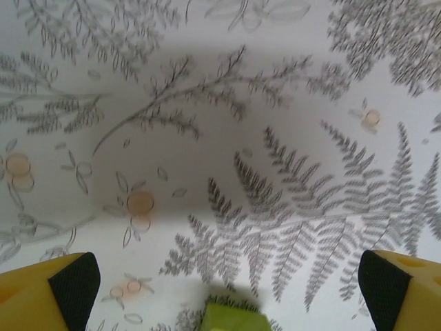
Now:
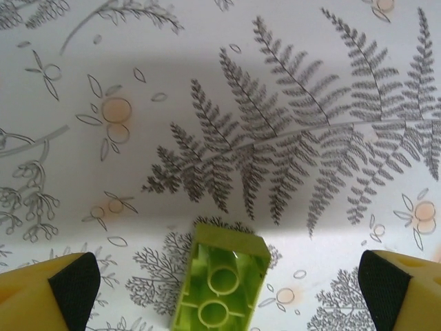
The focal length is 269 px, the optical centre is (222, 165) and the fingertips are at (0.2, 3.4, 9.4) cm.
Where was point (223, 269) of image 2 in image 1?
out of view
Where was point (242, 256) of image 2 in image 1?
out of view
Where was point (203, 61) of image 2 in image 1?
[219, 162]
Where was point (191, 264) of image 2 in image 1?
out of view
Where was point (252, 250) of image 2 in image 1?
[256, 326]
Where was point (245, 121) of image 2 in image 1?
[254, 213]
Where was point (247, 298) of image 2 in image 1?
out of view
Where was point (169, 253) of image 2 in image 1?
[181, 328]
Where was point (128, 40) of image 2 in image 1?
[154, 144]
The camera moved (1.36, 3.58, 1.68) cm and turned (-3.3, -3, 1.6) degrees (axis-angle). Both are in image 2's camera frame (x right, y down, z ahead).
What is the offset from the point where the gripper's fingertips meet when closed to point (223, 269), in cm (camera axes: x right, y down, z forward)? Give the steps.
Match in image 1: out of view, so can't triangulate
Estimated depth ≈ 11.5 cm
Right of the camera = (x − centre x) × depth / focal length = (223 − 222) × 11.5 / 269 = 0.0 cm
Down from the camera = (y − centre y) × depth / focal length = (269 − 165) × 11.5 / 269 = 4.4 cm
From the fingertips = (right, down, depth) − fingertips = (0.0, 4.4, 11.5) − (0.2, 3.4, 9.4) = (-0.2, 1.0, 2.1) cm
Is that point where the fingertips would close? no
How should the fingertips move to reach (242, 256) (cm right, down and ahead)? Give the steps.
Match in image 1: out of view, so can't triangulate
Estimated depth ≈ 12.2 cm
Right of the camera = (x − centre x) × depth / focal length = (242 − 222) × 12.2 / 269 = 0.9 cm
Down from the camera = (y − centre y) × depth / focal length = (256 − 165) × 12.2 / 269 = 4.1 cm
From the fingertips = (right, down, depth) − fingertips = (0.9, 4.1, 12.2) − (0.2, 3.4, 9.4) = (0.7, 0.7, 2.8) cm
Is that point where the fingertips would close? no
